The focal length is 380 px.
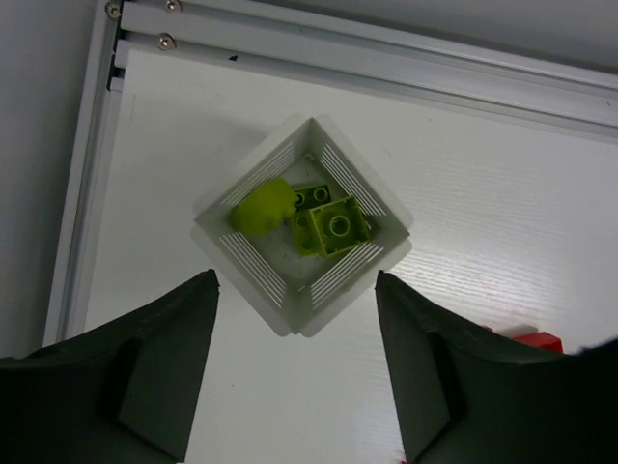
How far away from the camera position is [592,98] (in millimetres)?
304

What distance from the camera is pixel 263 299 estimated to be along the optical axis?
0.598 feet

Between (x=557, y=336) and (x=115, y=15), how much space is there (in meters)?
0.436

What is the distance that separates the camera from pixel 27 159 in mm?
334

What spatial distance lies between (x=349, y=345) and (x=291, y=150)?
15.8cm

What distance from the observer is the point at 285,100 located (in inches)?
11.11

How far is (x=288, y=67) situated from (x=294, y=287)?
0.172 meters

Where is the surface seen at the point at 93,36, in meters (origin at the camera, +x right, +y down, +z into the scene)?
(-0.185, -0.165, 0.316)

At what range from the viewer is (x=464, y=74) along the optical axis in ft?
0.982

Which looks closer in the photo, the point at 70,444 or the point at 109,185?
the point at 70,444

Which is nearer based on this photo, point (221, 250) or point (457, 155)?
point (221, 250)

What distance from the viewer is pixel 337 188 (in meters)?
0.270

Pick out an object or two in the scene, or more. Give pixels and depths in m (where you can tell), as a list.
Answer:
- darker green brick (311, 196): 0.265 m
- yellow-green brick (336, 227): 0.247 m
- white basket (253, 263)

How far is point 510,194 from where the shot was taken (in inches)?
11.39

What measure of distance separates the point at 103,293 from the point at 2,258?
0.121 metres

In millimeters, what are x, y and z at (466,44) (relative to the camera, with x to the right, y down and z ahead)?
(123, -150, 299)

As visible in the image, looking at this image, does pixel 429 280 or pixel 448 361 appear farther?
pixel 429 280

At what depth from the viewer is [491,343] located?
7.6 cm
